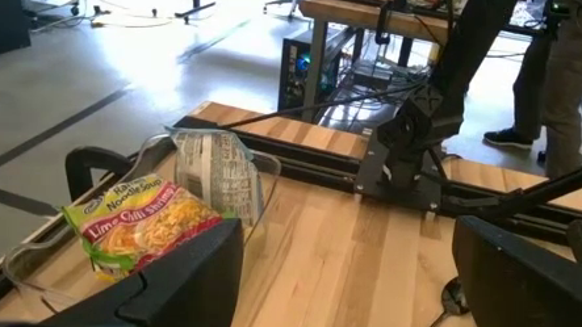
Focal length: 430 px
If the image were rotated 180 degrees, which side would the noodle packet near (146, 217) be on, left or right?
right

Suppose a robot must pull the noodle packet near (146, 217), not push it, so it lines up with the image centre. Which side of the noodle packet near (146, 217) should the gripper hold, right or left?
right

